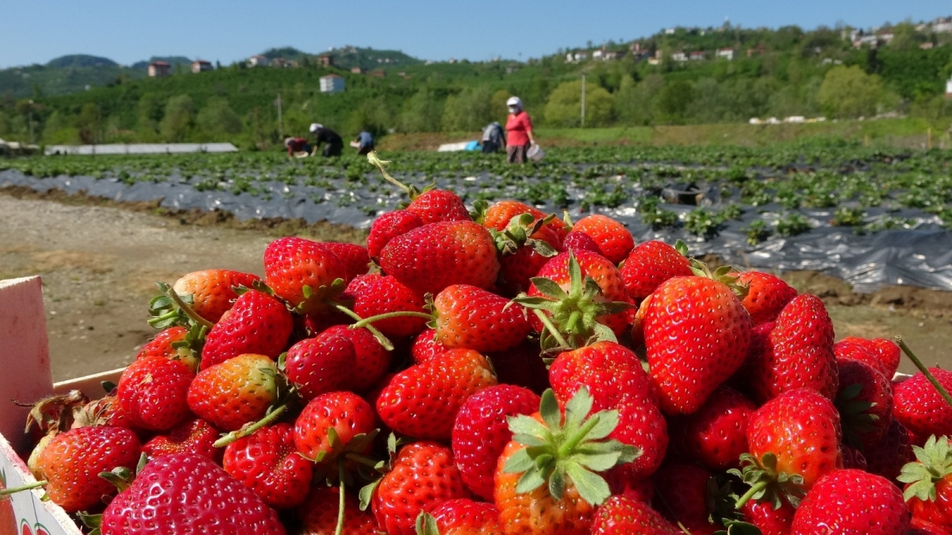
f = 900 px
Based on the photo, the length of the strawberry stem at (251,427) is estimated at 2.4 cm.
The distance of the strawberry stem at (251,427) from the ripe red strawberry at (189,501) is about 3.1 cm.
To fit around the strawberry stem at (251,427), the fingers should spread 0.2 cm.
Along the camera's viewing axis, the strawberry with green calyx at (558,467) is 20.3 cm out.
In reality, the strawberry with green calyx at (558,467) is 3.4 cm wide.
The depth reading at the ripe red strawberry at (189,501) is 23.1 cm.
